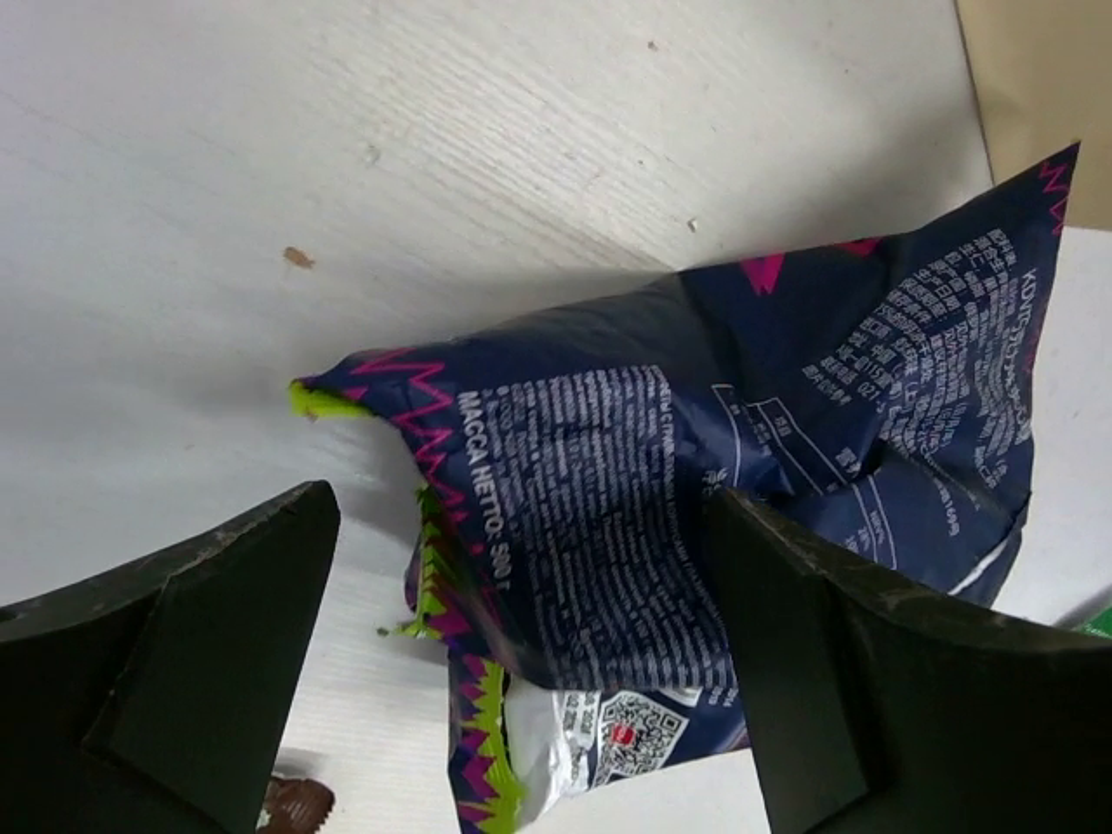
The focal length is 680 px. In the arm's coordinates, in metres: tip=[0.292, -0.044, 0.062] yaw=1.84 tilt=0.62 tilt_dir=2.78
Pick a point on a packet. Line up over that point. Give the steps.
Packet: at (847, 381)
Going straight down, the gripper lands at: (518, 500)
Error right in the picture ≈ 0.085 m
Error up in the picture ≈ 0.018 m
Picture right, in the arm's axes = (cos(yaw), sin(yaw)) = (cos(1.84), sin(1.84)) = (-0.266, 0.964)
Picture up, in the arm's axes = (-sin(yaw), cos(yaw)) = (-0.964, -0.266)
Move = error right · picture right + error up · picture up = 0.085 · (-0.266, 0.964) + 0.018 · (-0.964, -0.266) = (-0.040, 0.077) m
Goal = tip + move = (0.292, -0.044) + (-0.040, 0.077) = (0.252, 0.033) m
Length of the move = √((-0.040)² + 0.077²) = 0.087 m
Lined up before moving (within 0.02 m)? 0.087 ≥ 0.02, so no
